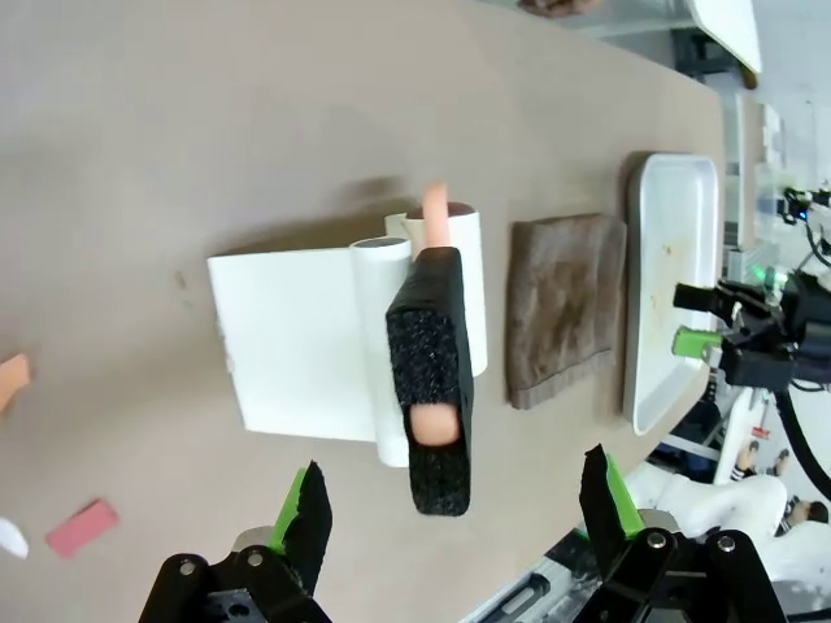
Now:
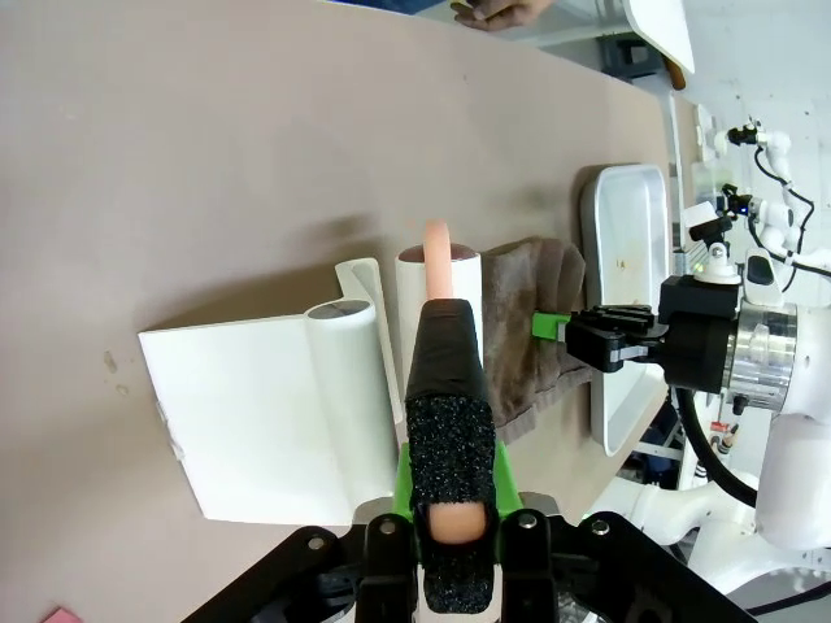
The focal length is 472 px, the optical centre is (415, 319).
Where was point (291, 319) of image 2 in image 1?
[340, 251]
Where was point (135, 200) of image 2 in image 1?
[214, 148]
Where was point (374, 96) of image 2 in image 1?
[430, 72]
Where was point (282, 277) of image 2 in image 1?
[337, 223]
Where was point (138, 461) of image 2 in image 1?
[194, 370]
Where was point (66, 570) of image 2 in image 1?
[115, 463]
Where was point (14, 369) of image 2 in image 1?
[96, 281]
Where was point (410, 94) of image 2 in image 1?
[464, 71]
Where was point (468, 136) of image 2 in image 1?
[517, 114]
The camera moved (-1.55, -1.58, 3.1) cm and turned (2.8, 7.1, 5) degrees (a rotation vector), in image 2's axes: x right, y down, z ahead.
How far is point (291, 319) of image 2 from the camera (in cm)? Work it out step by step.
Match in image 1: (340, 251)
Lens distortion: small
Corrected for the turn = (340, 251) rotated by (-2.8, -7.1, -5) degrees = (274, 282)
Disparity in y = 282 - 319 = -37 px
Pixels from centre = 282 - 319 = -37 px
Depth = (focal length * move down - pixels from centre * move ahead) / disparity = (472 * (-1.58) - (-37) * 3.1) / (-37) = (-745.76 - (-114.7)) / (-37) = -631.06 / (-37) = 17.1 cm
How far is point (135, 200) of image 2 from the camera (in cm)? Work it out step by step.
Match in image 1: (214, 148)
Lens distortion: too large to triangulate
Estimated depth: about 17.8 cm
